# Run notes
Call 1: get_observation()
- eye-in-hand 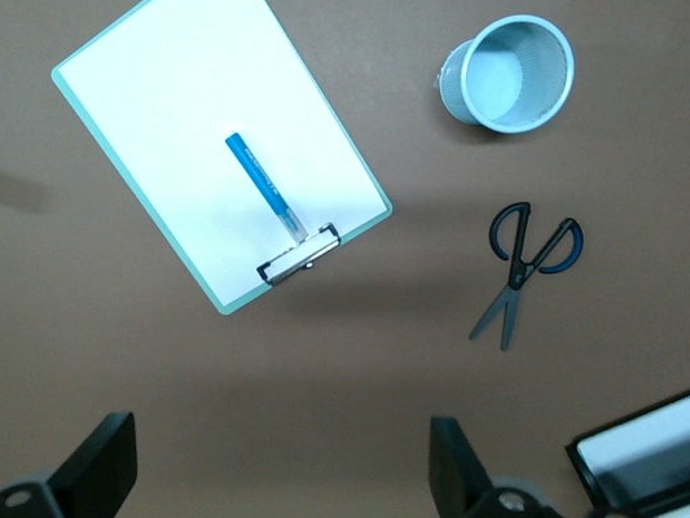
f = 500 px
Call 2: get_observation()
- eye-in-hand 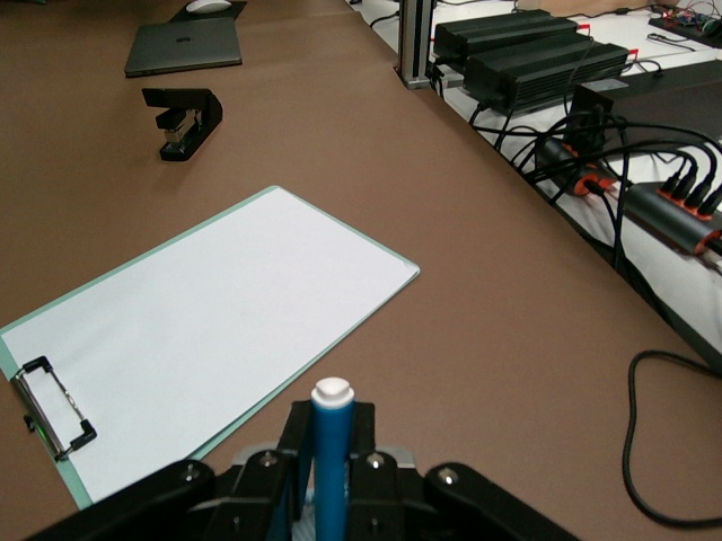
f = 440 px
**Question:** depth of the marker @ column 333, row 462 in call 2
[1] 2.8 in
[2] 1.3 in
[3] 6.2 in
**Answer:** [3] 6.2 in

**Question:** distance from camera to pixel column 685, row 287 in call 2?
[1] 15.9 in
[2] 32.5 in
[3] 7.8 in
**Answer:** [1] 15.9 in

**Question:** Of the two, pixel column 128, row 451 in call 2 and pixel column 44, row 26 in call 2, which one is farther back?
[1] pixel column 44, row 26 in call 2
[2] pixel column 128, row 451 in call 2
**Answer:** [1] pixel column 44, row 26 in call 2

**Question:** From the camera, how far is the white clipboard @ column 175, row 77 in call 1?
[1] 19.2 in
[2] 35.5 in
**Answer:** [1] 19.2 in

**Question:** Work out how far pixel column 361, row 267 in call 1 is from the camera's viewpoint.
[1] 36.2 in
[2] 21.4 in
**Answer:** [2] 21.4 in

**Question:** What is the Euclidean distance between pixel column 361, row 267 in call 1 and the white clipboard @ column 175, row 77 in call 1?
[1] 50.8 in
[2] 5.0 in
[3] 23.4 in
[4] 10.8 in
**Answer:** [4] 10.8 in

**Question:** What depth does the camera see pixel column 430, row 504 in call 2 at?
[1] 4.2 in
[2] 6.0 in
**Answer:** [1] 4.2 in

